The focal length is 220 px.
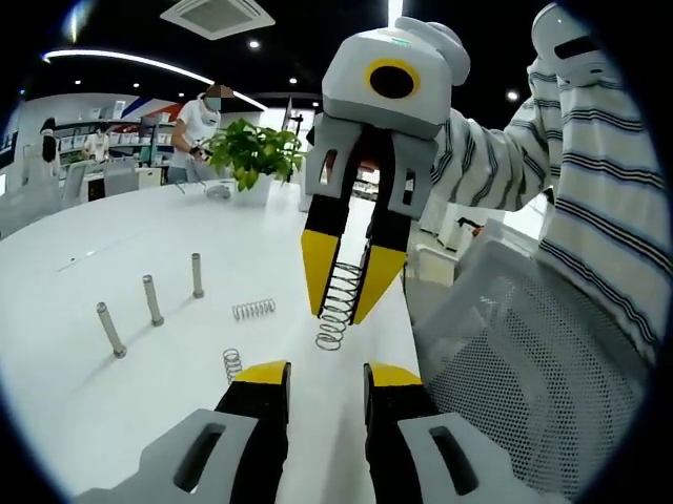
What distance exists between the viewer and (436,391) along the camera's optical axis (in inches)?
7.89

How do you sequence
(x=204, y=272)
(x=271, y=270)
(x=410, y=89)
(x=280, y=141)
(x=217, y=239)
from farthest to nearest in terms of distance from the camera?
(x=280, y=141)
(x=217, y=239)
(x=271, y=270)
(x=204, y=272)
(x=410, y=89)

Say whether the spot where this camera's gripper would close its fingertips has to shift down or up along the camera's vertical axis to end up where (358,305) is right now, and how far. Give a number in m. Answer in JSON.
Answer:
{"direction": "up", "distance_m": 0.035}

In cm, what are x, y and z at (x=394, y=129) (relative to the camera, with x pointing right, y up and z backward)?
(4.1, 8.6, -12.3)

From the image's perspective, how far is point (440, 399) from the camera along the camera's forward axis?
18.8 centimetres

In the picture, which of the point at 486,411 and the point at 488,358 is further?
the point at 488,358

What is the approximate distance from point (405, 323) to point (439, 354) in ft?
0.243

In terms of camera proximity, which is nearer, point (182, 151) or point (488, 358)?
point (488, 358)

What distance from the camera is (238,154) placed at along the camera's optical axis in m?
0.648

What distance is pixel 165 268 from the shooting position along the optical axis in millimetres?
283

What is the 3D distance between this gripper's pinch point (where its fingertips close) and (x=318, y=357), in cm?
10.7

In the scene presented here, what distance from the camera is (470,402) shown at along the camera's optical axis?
15.5 centimetres

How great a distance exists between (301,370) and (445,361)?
16.8 cm

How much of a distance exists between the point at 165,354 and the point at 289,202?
93.1cm

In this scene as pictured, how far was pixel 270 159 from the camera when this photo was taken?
69.5 cm

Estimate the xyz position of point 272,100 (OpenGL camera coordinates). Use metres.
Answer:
(-1.545, 4.243, -4.577)

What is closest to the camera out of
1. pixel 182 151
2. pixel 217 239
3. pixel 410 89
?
pixel 410 89

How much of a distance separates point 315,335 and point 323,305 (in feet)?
0.443

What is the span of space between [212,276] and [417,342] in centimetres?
31.4

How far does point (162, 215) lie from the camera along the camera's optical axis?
0.496m

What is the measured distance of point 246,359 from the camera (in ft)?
0.614

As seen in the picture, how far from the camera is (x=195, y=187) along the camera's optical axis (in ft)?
3.289

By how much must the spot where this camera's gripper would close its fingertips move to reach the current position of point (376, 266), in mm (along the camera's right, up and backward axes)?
(21, 56, -3)

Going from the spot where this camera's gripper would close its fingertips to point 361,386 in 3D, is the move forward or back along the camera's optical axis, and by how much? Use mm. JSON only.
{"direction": "forward", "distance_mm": 71}

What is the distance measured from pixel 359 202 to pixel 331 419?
1570 mm

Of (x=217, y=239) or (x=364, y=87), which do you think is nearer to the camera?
(x=364, y=87)

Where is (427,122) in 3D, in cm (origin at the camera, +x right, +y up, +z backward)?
(5.7, 8.2, -10.4)
